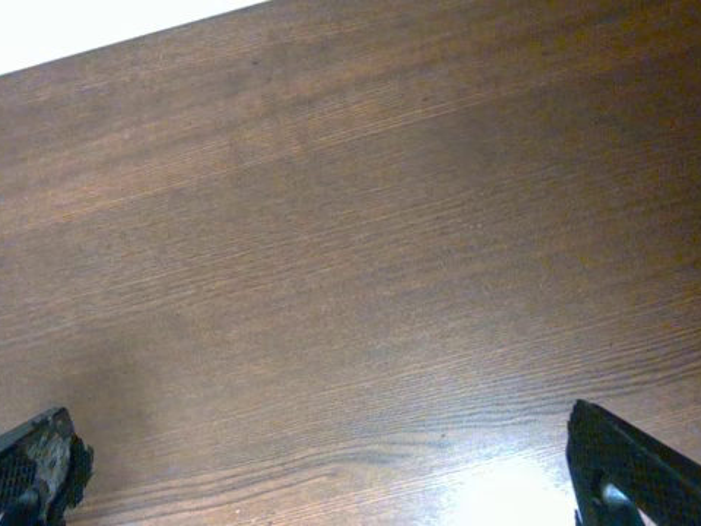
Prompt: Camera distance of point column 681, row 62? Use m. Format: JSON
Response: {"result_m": 0.449}

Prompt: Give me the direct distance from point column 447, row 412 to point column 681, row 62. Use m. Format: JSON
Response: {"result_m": 0.373}

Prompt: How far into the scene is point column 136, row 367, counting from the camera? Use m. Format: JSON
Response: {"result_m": 0.390}

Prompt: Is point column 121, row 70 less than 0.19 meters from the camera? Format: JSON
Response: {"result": false}

